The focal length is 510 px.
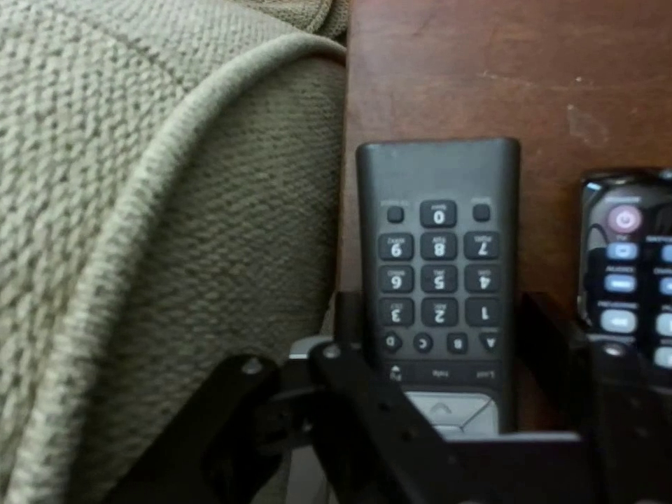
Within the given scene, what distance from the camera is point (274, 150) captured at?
6.17 inches

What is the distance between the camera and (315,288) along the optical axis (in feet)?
0.582

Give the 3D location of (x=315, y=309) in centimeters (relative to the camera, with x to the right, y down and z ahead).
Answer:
(-0.7, 2.0, 17.8)

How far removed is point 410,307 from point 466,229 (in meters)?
0.028

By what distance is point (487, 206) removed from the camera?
0.491 ft

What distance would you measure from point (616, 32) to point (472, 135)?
0.058 m

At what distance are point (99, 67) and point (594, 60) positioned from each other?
0.153 m

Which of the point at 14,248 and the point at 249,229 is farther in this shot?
the point at 249,229

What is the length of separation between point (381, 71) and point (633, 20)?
0.086m

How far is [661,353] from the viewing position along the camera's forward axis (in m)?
0.141

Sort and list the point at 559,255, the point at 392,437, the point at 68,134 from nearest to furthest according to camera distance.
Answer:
the point at 392,437 → the point at 68,134 → the point at 559,255

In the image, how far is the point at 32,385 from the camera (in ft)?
0.283

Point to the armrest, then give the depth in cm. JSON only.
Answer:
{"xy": [59, 196], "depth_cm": 9.9}

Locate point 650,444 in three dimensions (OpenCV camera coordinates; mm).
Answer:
(52, 32, 83)

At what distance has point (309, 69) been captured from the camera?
19.3cm

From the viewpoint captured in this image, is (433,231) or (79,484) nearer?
(79,484)

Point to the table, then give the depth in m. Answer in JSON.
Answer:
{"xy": [458, 90], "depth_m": 0.180}

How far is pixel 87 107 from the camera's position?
0.113m

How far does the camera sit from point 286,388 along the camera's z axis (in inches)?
4.42
